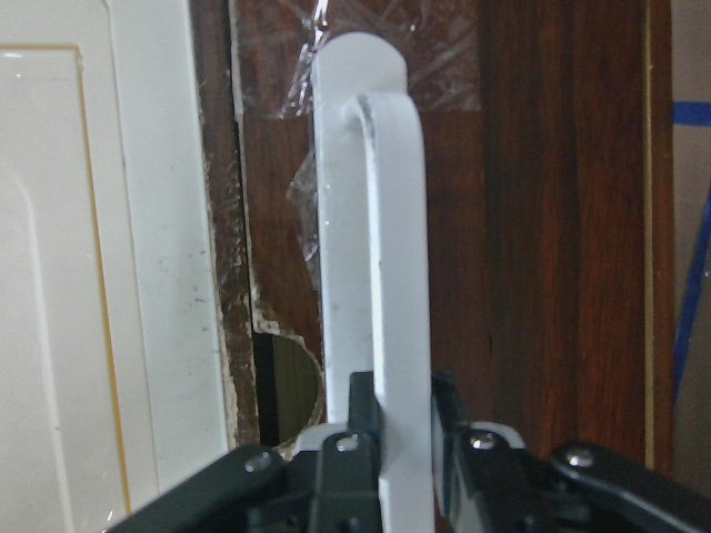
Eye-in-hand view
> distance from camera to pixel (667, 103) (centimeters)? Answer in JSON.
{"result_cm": 23.6}
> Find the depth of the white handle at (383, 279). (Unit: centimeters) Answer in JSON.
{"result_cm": 13.9}
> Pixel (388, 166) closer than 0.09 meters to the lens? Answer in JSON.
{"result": false}
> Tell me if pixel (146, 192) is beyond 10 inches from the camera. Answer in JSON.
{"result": false}
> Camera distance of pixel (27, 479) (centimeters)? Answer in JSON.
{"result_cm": 19.9}
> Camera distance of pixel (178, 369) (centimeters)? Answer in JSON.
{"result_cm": 20.6}
